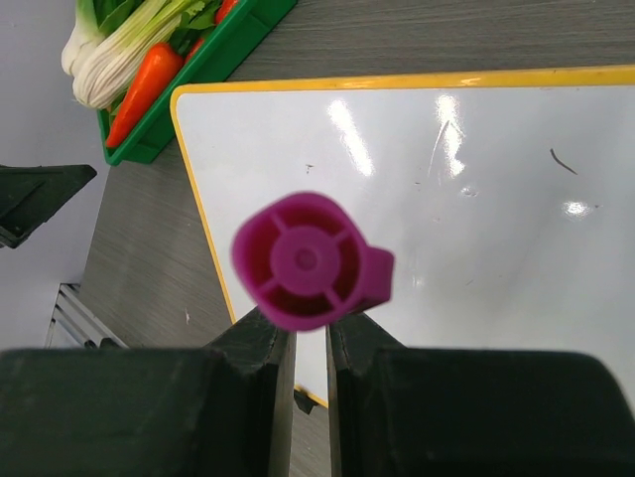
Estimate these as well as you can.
I'm wondering whether the magenta marker seen at (305,262) is less wide than 0.36 in.

no

Does the green tray seen at (252,19) or the whiteboard seen at (497,191) sit farther from the camera?

The green tray is the more distant one.

